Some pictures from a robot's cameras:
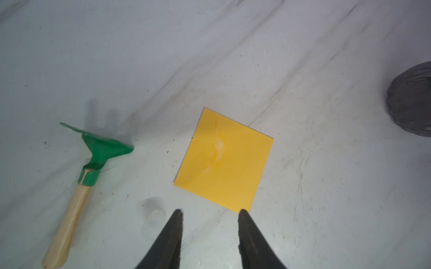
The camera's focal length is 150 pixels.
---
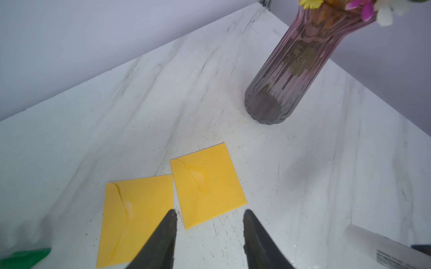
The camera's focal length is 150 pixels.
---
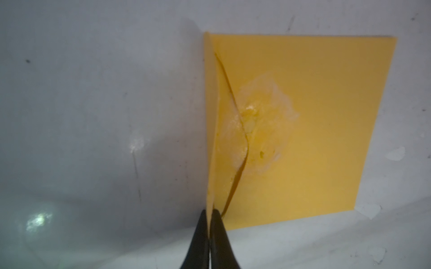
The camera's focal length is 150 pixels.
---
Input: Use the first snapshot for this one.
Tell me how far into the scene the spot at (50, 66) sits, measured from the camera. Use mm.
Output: About 218 millimeters from the camera.
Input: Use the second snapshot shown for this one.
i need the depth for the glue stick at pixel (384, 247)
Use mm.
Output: Maybe 143 millimeters.
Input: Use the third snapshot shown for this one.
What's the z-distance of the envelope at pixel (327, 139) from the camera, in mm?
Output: I'd estimate 92 millimeters.
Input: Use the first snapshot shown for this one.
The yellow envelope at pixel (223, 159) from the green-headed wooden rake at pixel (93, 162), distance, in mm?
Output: Close to 174 millimeters.
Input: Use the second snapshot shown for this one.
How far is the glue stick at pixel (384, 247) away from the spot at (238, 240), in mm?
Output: Looks like 167 millimeters.
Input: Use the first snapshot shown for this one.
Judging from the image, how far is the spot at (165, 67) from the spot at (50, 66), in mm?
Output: Best guess: 163 millimeters.
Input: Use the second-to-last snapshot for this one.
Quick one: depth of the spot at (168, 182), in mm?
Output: Approximately 266 millimeters.
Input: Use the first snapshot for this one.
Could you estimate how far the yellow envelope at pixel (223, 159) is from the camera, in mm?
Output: Its depth is about 216 millimeters.
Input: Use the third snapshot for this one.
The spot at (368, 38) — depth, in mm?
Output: Looks like 80 millimeters.
